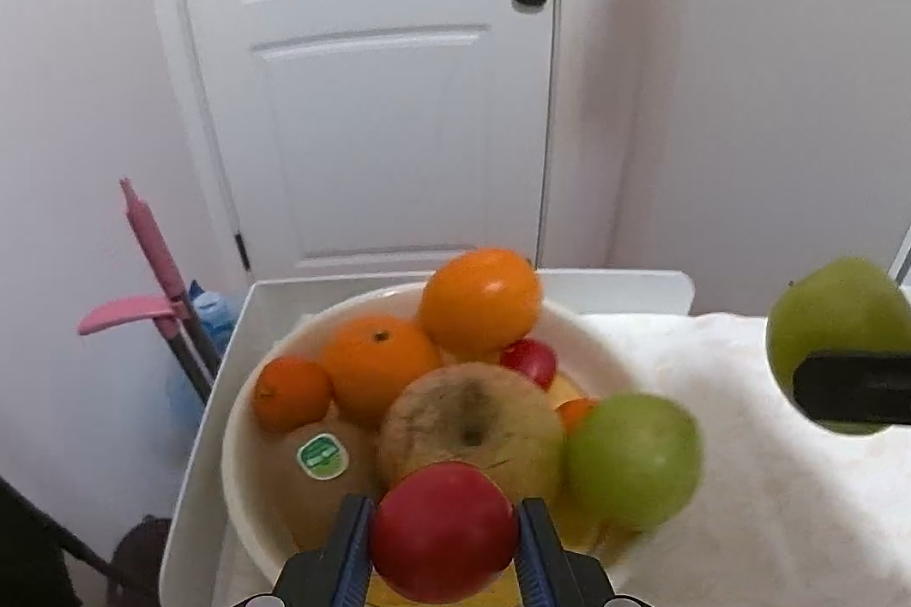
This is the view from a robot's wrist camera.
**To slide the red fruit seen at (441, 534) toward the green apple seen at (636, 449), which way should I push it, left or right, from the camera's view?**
right

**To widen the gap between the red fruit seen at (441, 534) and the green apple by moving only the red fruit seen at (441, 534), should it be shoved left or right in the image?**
left

